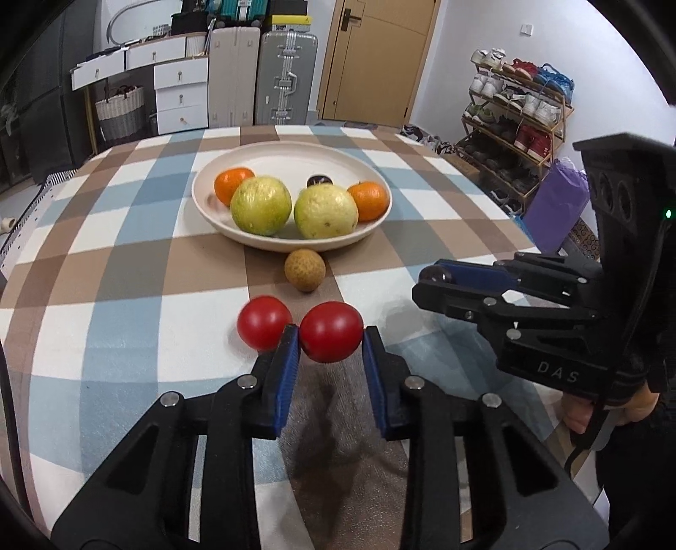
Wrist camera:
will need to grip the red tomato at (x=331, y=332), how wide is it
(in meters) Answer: I'd estimate 0.03 meters.
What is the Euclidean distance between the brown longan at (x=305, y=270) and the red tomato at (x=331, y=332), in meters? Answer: The distance is about 0.07 meters.
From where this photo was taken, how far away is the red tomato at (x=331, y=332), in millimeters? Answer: About 110 millimeters.
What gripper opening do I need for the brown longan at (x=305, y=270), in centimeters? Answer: Just about 3 centimeters.
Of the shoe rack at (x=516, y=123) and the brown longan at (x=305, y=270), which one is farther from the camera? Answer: It's the shoe rack.
